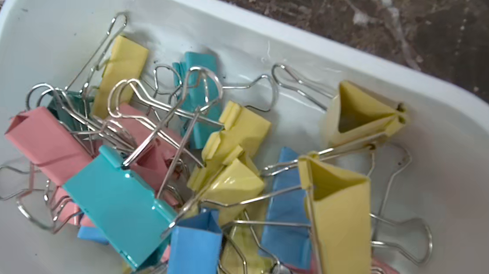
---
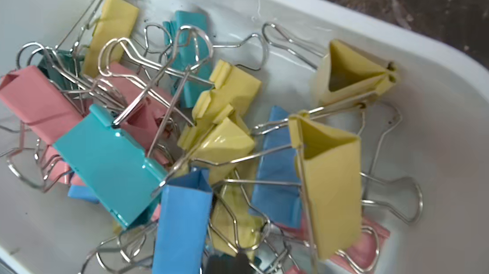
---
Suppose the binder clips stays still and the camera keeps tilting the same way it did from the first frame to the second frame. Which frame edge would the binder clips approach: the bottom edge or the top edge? the top edge
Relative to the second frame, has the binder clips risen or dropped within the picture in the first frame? dropped
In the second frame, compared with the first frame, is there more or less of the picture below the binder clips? more
